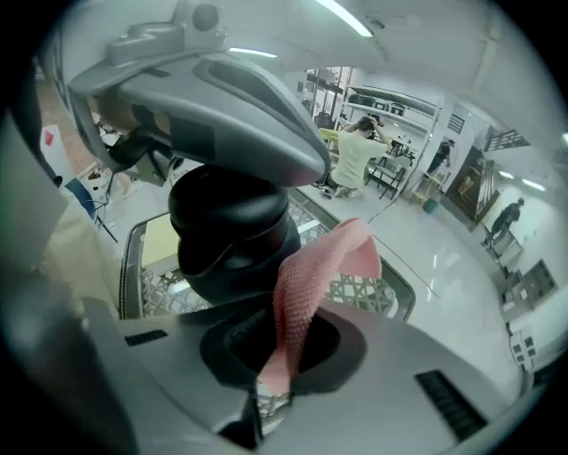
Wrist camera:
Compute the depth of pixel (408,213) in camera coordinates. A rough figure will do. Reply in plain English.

Maybe 1.8 m.

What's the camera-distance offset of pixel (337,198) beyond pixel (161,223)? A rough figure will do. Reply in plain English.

1.5 m.

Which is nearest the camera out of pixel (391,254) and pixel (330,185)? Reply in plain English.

Pixel (391,254) is nearer.

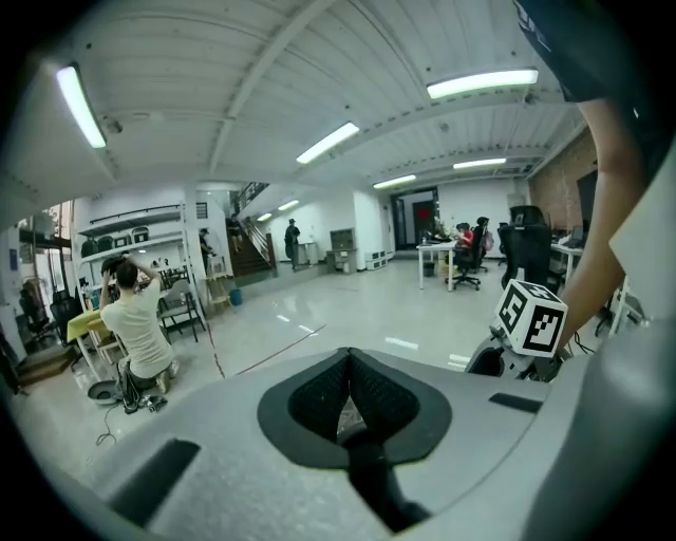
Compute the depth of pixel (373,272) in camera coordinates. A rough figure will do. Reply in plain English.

Maybe 4.4 m.

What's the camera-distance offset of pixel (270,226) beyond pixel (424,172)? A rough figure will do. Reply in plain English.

2.2 m.

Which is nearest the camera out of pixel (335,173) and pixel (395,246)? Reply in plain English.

Pixel (335,173) is nearer.

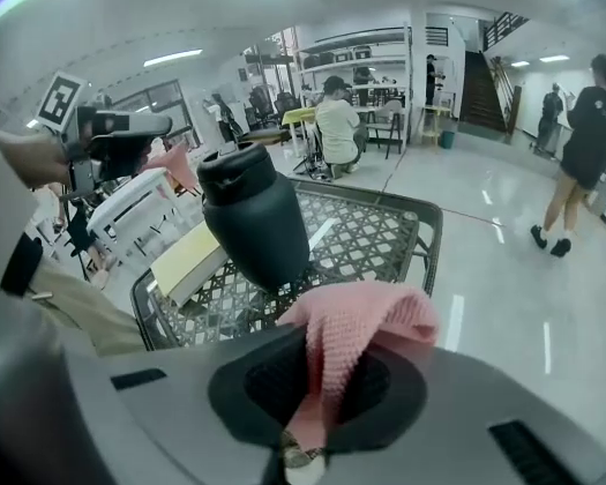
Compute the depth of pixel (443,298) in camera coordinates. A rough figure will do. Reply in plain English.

Maybe 0.8 m.

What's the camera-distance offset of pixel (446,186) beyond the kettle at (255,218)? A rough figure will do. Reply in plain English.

1.2 m.

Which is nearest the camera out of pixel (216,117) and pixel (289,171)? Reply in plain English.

Pixel (289,171) is nearer.

